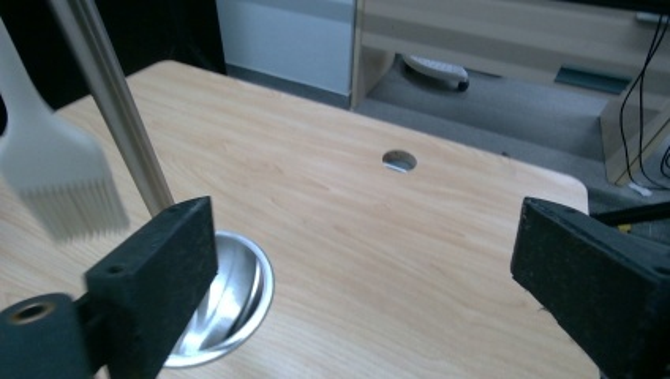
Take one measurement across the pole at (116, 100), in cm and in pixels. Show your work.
True size ≈ 1.8 cm
Endpoints: (100, 108), (130, 94)
Apparent size = sqrt((130 - 100)^2 + (108 - 94)^2) = 33 px
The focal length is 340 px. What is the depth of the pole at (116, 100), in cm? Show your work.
Distance from the camera = focal length * true size / apparent size = 340 * 1.8 / 33 = 18.5 cm
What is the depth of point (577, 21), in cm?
116.3
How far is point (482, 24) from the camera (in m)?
1.295
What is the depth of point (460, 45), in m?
1.374
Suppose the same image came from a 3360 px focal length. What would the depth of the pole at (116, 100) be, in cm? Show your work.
Distance from the camera = focal length * true size / apparent size = 3360 * 1.8 / 33 = 183.3 cm
